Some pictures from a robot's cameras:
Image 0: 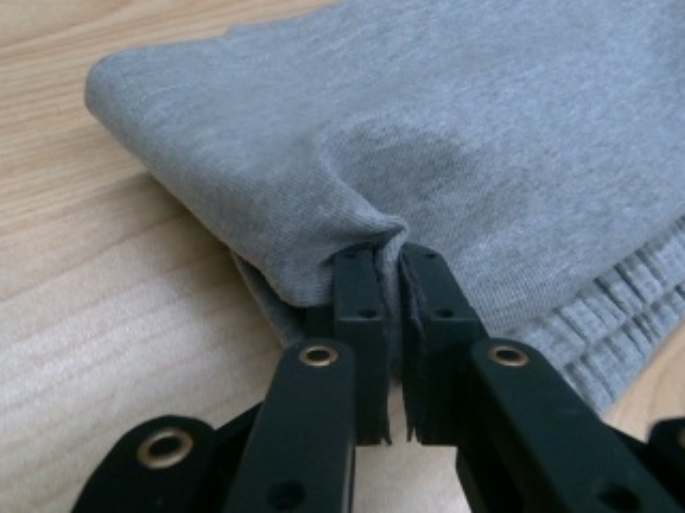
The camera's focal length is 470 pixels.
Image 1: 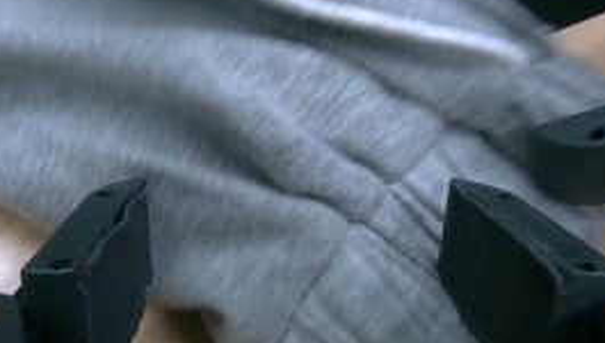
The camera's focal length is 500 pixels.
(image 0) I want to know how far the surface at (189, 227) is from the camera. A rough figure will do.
0.13 m
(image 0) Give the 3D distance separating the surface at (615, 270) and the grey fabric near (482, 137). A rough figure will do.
0.06 m
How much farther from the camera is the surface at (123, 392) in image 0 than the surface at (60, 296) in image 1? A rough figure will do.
0.04 m
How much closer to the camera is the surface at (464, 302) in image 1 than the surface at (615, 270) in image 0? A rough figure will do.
0.06 m
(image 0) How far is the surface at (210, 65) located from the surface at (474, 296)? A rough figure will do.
0.09 m
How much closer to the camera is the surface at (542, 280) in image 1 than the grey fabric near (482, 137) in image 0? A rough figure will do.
0.07 m
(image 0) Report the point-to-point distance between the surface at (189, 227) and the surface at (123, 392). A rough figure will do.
0.05 m
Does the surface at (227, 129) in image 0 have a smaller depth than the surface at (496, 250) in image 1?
Nope
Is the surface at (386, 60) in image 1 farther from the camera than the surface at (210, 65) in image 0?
Nope
